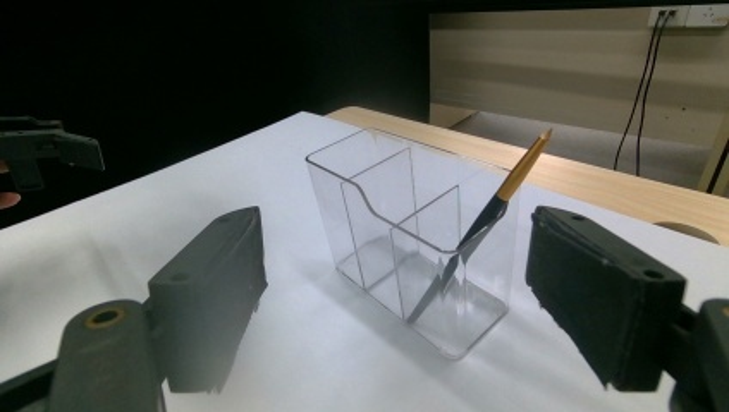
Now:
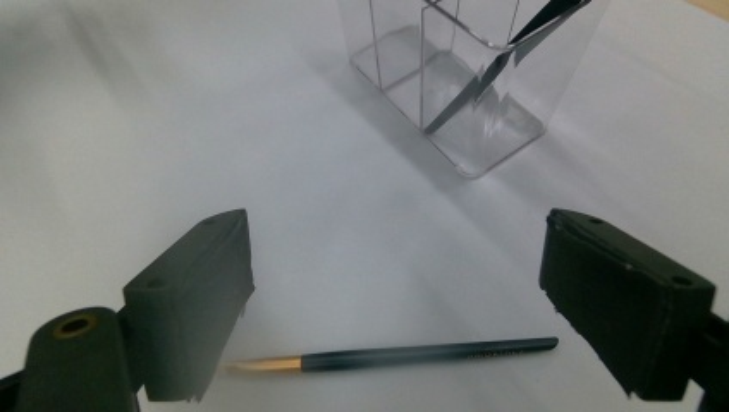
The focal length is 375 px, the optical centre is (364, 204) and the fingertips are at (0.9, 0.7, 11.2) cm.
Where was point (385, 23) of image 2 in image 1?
[363, 235]
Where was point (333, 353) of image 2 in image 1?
out of view
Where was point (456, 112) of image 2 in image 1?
[430, 302]
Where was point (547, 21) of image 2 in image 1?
[479, 230]
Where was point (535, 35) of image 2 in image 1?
[472, 240]
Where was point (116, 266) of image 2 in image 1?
out of view
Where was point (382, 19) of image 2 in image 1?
[360, 233]
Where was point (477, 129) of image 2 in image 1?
[451, 313]
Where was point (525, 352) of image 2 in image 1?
out of view
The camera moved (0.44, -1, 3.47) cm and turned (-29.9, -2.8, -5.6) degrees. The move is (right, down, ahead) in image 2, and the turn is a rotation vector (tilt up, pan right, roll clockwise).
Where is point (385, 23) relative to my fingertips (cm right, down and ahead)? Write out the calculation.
Same point in image 1: (363, 235)
Lens distortion: small
Without the rotation = (363, 235) rotated by (29.9, 2.8, 5.6) degrees = (390, 29)
Shift in y = 29 − 23 = 6 px, too small to triangulate
Depth by eye ≈ 18.2 cm
Right of the camera = (x − centre x) × depth ÷ focal length = (385 − 364) × 18.2 ÷ 375 = 1.0 cm
Down from the camera = (y − centre y) × depth ÷ focal length = (23 − 204) × 18.2 ÷ 375 = -8.8 cm
Offset = (right, down, depth) − fingertips = (1.0, -8.8, 18.2) − (0.9, 0.7, 11.2) = (0.1, -9.5, 7.0) cm
If I closed now, would that point be between the fingertips? no
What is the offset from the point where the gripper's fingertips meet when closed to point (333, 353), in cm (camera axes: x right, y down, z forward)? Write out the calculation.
Same point in image 1: out of view, so can't triangulate
Depth by eye ≈ 16.4 cm
Right of the camera = (x − centre x) × depth ÷ focal length = (333 − 364) × 16.4 ÷ 375 = -1.4 cm
Down from the camera = (y − centre y) × depth ÷ focal length = (353 − 204) × 16.4 ÷ 375 = 6.5 cm
Offset = (right, down, depth) − fingertips = (-1.4, 6.5, 16.4) − (0.9, 0.7, 11.2) = (-2.3, 5.8, 5.2) cm
If I closed now, would that point be between the fingertips? no
